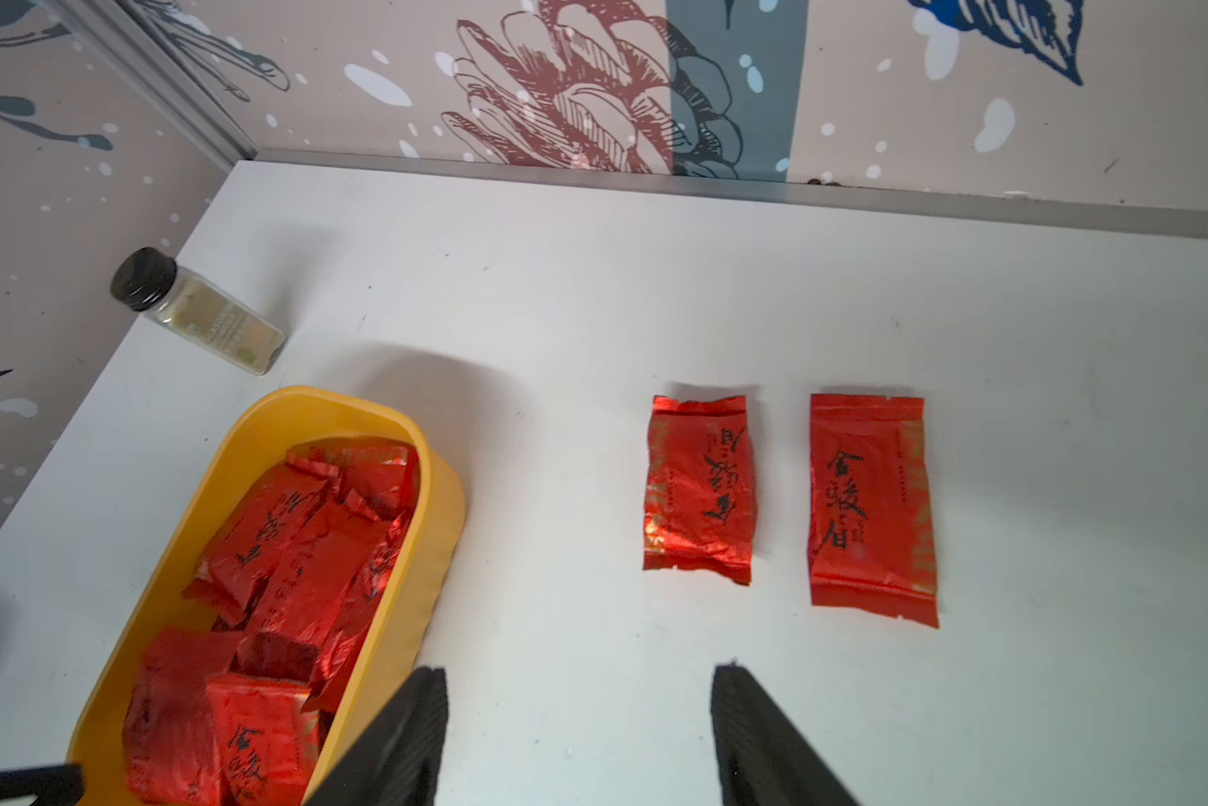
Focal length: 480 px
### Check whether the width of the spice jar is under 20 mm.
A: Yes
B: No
B

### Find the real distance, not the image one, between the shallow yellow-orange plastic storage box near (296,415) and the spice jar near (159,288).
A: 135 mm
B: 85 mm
A

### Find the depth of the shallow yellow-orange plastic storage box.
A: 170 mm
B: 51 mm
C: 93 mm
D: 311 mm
D

